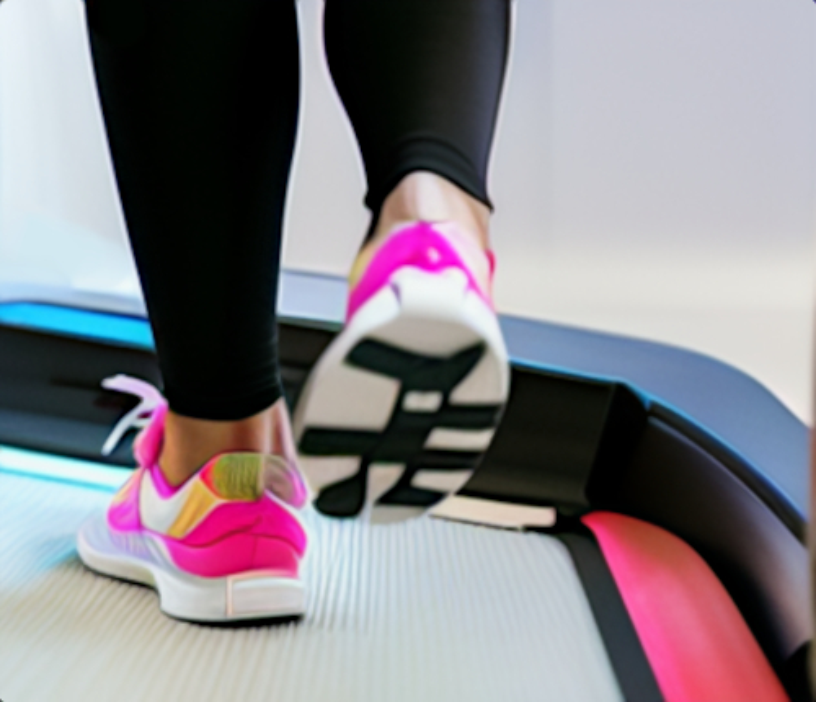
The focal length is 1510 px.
- How much farther from the camera is the point at (243, 454) than the point at (392, 157) in mm? Roughly is fine.
- 197 mm.
- Give me the range from the camera to the pink sneaker located at (405, 382). In mm, please. Roughly is fine.
- 795 mm.
- The point at (227, 10) — depth in mm? Roughly is fine.
- 836 mm.
- What's the z-distance of the point at (239, 173) from the camera in mm? Roughly is fine.
- 882 mm.
- Quick check: how far is the pink sneaker located at (405, 382) from the point at (243, 454) in mm? Roughly is fine.
- 251 mm.
